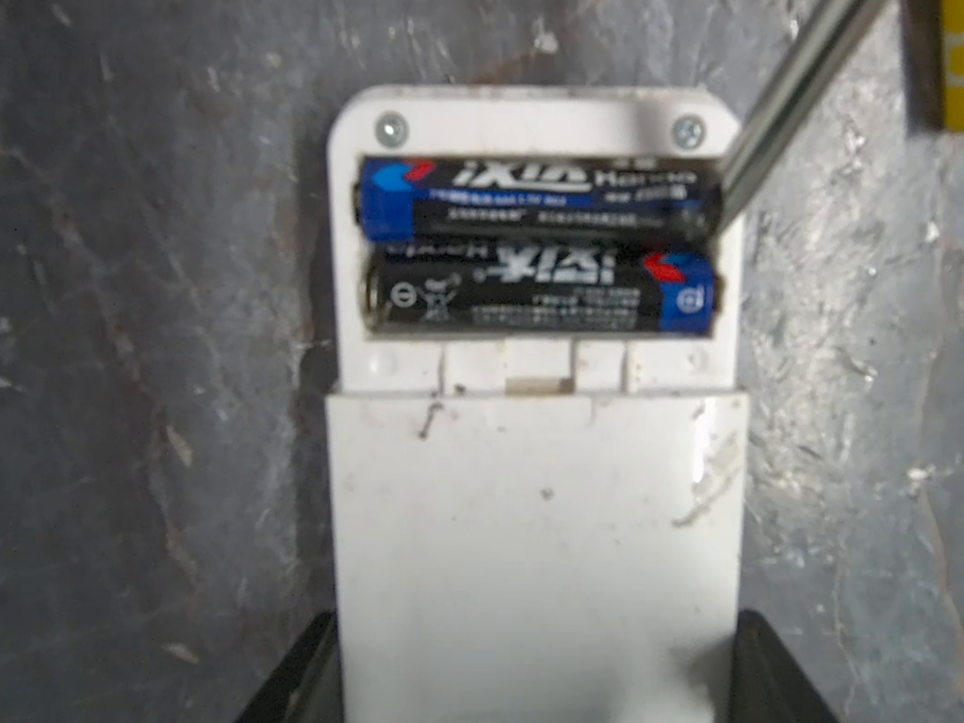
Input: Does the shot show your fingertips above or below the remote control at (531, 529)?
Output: The fingertips appear below the remote control at (531, 529) in the shot.
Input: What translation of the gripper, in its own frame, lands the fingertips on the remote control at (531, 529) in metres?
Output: To bring the fingertips to the remote control at (531, 529), the gripper must move 0.000 metres right, 0.026 metres up and 0.002 metres back.
